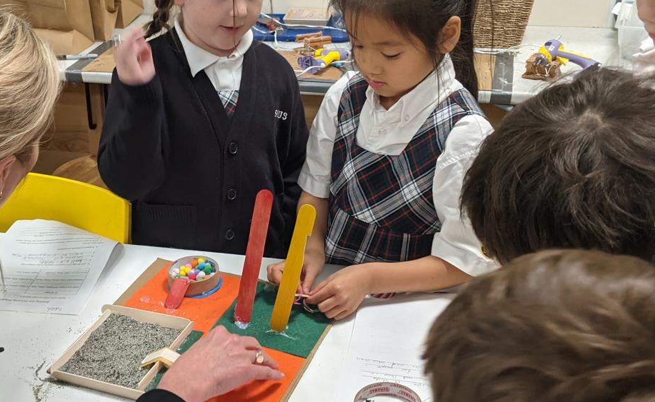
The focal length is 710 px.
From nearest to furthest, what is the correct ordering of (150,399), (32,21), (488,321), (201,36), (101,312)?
1. (488,321)
2. (150,399)
3. (101,312)
4. (201,36)
5. (32,21)

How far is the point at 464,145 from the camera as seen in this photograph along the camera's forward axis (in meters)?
1.18

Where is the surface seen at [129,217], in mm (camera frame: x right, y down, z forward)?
(-390, 32, 1392)

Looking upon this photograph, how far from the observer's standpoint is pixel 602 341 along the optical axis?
379 millimetres

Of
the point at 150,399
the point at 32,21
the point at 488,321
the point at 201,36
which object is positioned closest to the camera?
the point at 488,321

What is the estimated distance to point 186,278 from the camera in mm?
1181

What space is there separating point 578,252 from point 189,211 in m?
1.10

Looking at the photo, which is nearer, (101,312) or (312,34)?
(101,312)

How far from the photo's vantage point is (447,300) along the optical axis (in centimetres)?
117

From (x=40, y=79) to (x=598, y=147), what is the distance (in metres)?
0.62

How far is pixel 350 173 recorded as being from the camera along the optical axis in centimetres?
131

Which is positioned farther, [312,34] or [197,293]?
[312,34]

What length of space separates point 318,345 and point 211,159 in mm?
514

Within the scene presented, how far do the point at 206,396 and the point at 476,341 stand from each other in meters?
0.58

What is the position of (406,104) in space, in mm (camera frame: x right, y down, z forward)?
(135, -165, 1220)

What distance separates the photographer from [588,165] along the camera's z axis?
2.27 ft

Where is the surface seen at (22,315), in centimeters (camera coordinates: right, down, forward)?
(-50, 19, 115)

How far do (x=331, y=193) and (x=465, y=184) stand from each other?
60 cm

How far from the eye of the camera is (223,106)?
1.42m

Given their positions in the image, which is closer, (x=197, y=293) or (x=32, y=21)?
(x=197, y=293)

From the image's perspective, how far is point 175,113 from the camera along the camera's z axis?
1.40 m

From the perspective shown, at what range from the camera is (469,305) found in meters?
0.45

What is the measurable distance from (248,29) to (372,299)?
2.01 ft
